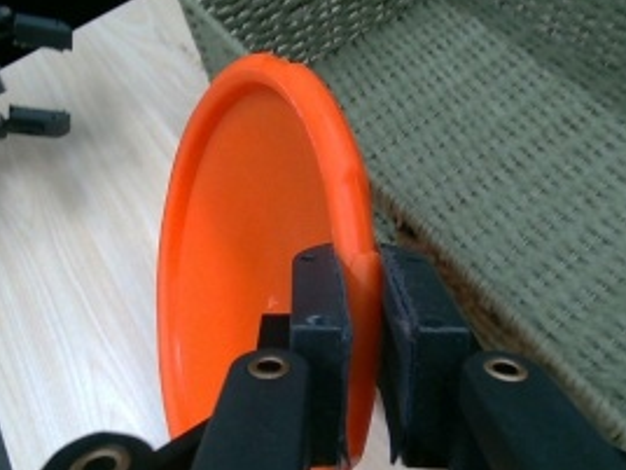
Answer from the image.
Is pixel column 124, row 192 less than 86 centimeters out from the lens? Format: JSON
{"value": true}

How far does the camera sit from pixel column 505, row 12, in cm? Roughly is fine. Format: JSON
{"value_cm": 44}

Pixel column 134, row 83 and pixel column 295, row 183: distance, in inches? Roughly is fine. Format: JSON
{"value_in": 14}

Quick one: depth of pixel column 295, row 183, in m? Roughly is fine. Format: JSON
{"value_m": 0.18}

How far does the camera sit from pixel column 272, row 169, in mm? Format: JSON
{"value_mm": 188}

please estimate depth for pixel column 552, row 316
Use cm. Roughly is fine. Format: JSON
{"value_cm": 31}

